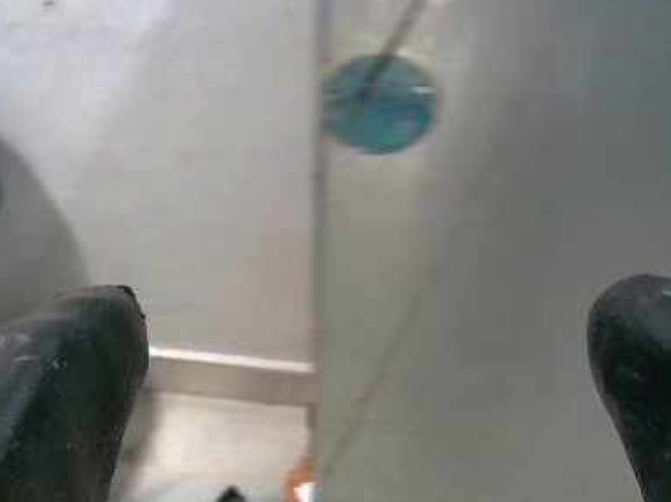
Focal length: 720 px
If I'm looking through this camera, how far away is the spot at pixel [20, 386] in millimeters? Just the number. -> 68
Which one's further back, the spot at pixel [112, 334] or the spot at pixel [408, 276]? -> spot at pixel [408, 276]
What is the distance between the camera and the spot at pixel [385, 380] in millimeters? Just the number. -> 591
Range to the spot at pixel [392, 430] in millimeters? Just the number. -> 617
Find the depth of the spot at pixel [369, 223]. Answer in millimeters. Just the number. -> 521
